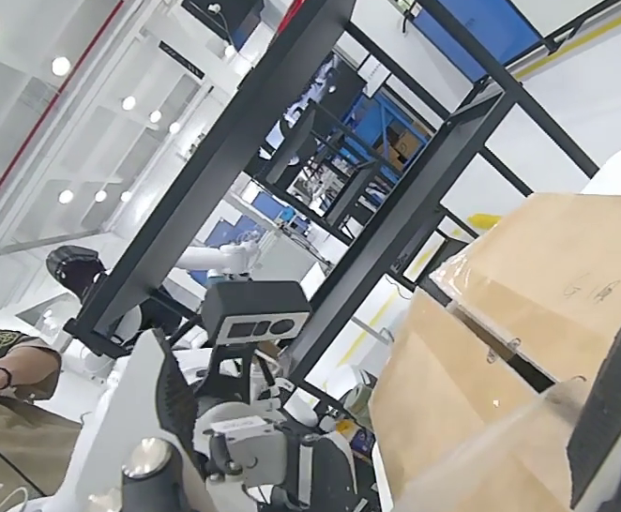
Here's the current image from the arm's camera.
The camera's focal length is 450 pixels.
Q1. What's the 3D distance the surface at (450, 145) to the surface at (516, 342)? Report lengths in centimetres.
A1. 71.3cm

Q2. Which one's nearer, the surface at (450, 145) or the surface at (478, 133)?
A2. The surface at (478, 133)

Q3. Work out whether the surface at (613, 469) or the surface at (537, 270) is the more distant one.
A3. The surface at (537, 270)

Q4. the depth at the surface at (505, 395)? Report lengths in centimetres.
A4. 22.0cm

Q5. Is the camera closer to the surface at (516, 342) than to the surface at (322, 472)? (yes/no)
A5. Yes

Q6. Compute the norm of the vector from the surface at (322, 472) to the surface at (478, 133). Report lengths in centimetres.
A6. 63.3cm

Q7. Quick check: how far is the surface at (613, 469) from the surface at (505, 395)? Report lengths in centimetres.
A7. 16.9cm

